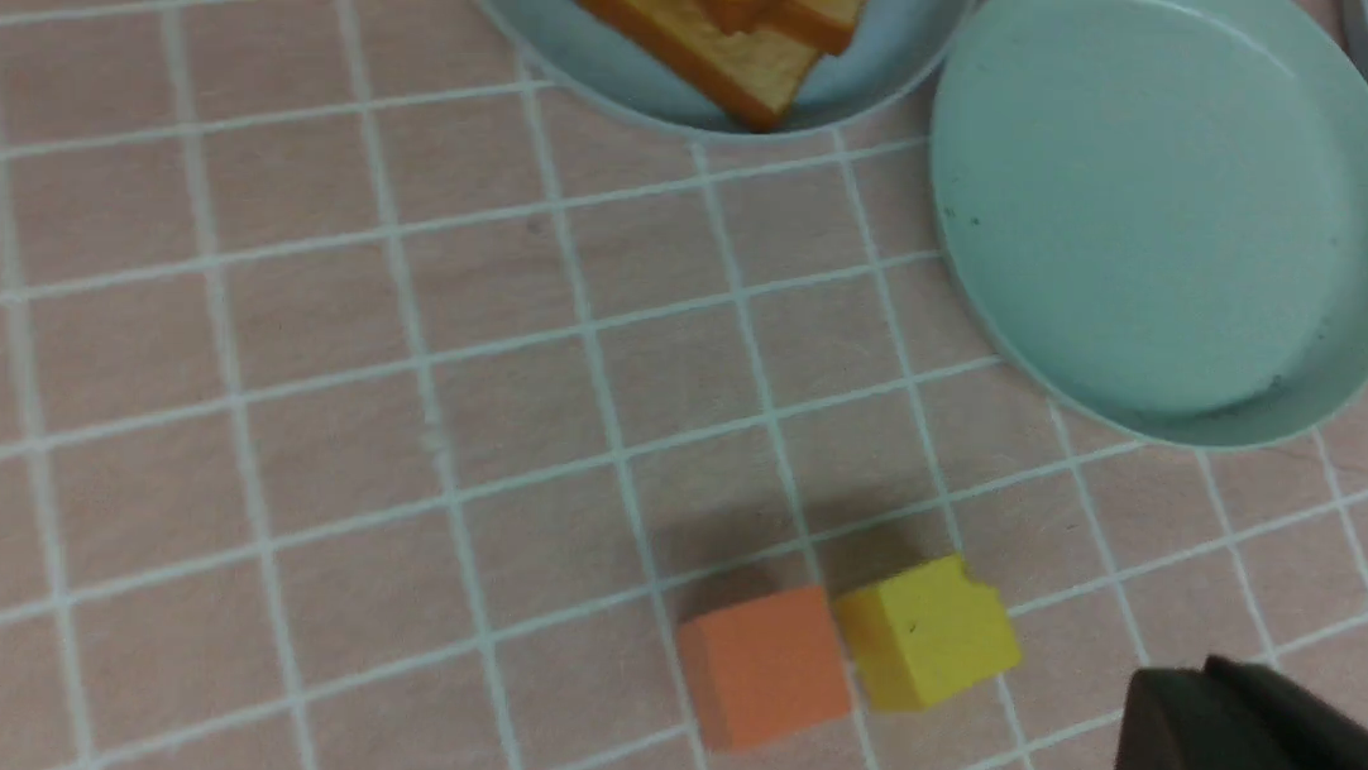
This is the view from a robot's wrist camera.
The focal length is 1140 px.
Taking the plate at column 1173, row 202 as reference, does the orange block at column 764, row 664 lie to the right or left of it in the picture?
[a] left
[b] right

a

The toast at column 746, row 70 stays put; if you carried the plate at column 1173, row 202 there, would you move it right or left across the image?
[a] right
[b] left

b

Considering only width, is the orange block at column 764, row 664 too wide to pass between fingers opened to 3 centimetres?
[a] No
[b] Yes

b

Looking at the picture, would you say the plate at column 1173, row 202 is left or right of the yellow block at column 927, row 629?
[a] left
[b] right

b

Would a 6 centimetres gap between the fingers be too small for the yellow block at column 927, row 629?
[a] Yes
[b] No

b

